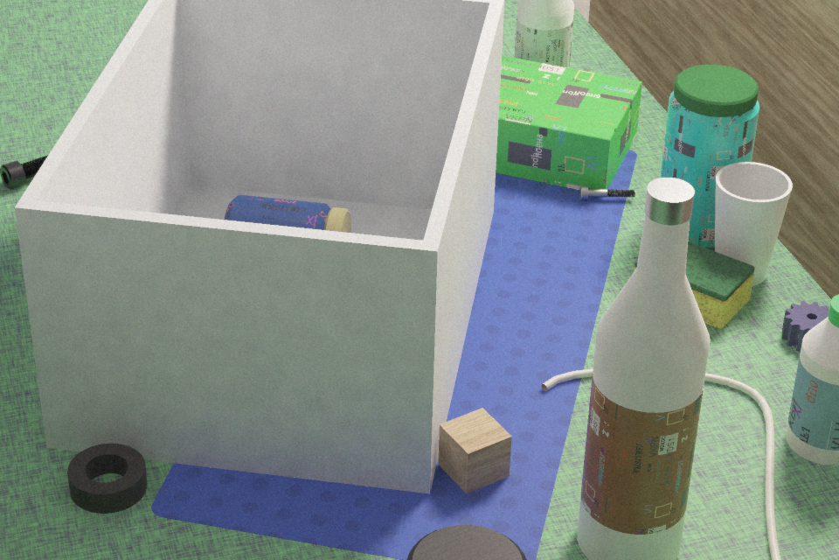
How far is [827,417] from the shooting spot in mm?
1331

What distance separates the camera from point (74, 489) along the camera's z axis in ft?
4.242

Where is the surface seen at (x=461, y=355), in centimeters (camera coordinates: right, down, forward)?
(3.5, 6.3, 146.1)

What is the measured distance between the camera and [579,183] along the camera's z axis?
167.3 centimetres

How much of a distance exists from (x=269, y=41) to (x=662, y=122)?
0.447 metres

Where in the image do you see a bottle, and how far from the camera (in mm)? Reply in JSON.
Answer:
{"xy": [646, 395], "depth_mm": 1159}

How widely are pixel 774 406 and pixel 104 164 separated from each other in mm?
571

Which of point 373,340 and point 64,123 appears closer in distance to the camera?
point 373,340

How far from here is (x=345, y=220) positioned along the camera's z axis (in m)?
1.513

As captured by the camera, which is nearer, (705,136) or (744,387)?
(744,387)

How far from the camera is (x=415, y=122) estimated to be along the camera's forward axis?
5.213ft

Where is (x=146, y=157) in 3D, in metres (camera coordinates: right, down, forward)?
(-0.235, -0.105, 1.503)

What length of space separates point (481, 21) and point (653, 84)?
0.826 m

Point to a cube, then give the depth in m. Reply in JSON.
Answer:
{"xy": [474, 450], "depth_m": 1.301}

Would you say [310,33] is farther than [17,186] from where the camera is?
No

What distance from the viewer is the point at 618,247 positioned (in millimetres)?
1600

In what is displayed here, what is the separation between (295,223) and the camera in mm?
1496

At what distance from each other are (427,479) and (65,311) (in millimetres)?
295

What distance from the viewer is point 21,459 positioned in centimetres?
134.2
